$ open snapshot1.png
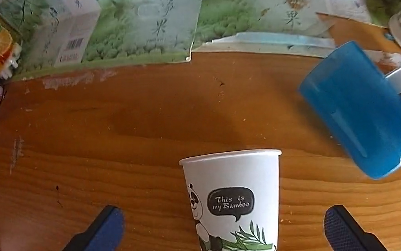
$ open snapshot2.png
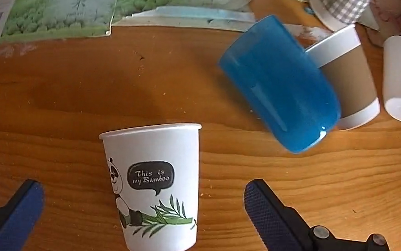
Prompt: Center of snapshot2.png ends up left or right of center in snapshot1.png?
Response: right

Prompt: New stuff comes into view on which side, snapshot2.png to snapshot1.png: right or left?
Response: left

